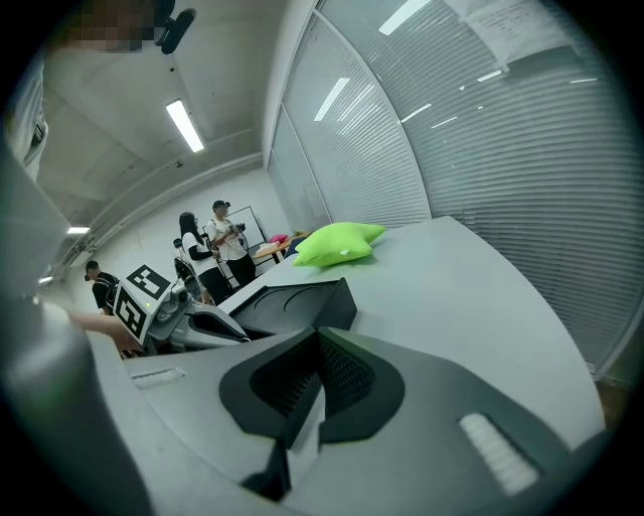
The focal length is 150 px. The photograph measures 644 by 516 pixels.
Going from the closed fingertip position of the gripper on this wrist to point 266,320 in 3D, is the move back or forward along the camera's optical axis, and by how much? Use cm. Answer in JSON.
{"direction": "forward", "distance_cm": 14.4}

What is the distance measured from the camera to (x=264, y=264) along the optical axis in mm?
3554

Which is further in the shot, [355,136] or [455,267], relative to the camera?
[355,136]

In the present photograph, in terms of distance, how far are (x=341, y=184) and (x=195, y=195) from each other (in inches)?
143.50

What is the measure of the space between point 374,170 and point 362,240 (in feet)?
2.109

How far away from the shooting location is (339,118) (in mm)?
844

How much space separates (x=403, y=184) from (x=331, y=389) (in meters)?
0.917

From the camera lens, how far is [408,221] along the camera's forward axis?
0.819 metres

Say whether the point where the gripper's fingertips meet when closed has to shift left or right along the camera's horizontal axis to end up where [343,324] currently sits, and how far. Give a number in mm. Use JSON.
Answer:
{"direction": "right", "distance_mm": 43}

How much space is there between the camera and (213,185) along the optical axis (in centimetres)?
298.2

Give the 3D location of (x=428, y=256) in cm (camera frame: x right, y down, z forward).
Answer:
(28.5, 0.5, 36.2)

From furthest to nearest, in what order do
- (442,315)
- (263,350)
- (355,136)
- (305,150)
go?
(305,150)
(355,136)
(442,315)
(263,350)

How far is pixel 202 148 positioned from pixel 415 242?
3.487 metres

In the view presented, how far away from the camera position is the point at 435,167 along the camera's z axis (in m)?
0.542

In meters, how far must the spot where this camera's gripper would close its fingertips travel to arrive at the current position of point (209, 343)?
0.158

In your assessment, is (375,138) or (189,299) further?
(375,138)

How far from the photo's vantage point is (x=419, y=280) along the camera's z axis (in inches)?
11.46

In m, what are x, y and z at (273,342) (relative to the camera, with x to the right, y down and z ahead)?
(-0.027, 0.049, 0.076)

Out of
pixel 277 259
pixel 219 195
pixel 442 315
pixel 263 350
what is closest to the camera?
pixel 263 350

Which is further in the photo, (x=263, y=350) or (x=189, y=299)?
(x=189, y=299)

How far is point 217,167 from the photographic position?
2.650 meters

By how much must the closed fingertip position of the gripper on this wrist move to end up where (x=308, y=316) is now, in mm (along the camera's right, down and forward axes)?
(-14, 41, 114)

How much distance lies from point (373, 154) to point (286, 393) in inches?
41.23

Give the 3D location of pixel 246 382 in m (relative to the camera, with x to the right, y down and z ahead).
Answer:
(-0.028, 0.047, 0.042)

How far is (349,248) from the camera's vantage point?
1.556 feet

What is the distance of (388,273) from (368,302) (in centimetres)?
11.5

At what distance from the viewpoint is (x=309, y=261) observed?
0.526m
